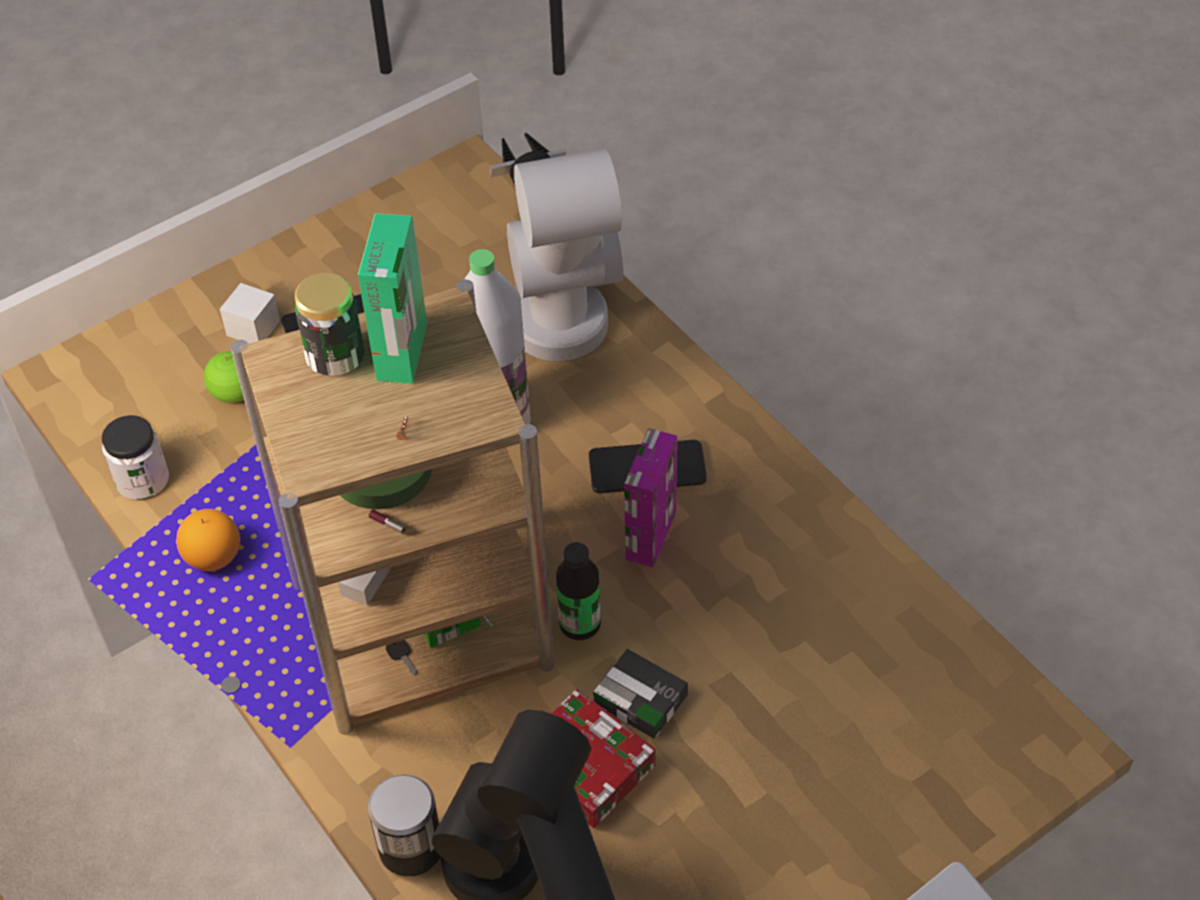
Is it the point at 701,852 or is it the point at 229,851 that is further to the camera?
the point at 229,851

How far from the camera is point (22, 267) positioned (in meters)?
3.75

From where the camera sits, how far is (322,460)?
6.295ft

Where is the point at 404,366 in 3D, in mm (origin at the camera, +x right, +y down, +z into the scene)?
(-204, -87, 1959)

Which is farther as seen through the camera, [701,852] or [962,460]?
[962,460]

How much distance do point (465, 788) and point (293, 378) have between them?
47.9 cm

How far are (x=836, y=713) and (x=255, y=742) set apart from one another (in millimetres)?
1193

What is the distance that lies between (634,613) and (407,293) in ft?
1.99

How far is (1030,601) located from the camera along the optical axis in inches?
126.07

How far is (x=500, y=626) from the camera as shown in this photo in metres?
2.31

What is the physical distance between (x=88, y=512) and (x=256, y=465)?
21.05 inches

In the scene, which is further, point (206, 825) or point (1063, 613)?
point (1063, 613)

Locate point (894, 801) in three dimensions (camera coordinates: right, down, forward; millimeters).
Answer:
(340, 406, 2164)

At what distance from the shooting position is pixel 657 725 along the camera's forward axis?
2.21 meters

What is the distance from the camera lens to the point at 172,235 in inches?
103.95

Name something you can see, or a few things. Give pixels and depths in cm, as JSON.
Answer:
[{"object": "jar", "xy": [134, 457], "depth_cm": 239.5}, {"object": "block", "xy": [250, 314], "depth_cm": 259.2}]

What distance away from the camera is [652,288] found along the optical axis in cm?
368.1

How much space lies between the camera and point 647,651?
7.543ft
